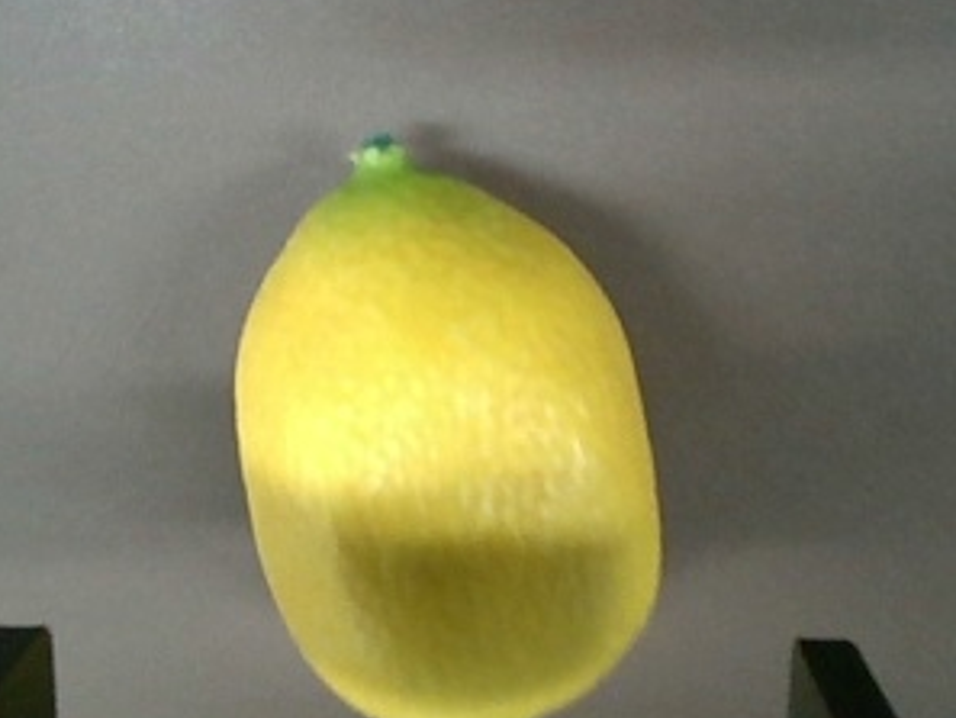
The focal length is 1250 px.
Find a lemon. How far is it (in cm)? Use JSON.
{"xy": [439, 404], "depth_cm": 16.6}
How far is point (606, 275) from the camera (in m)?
0.216
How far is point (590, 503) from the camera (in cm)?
17.2
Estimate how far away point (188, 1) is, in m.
0.205
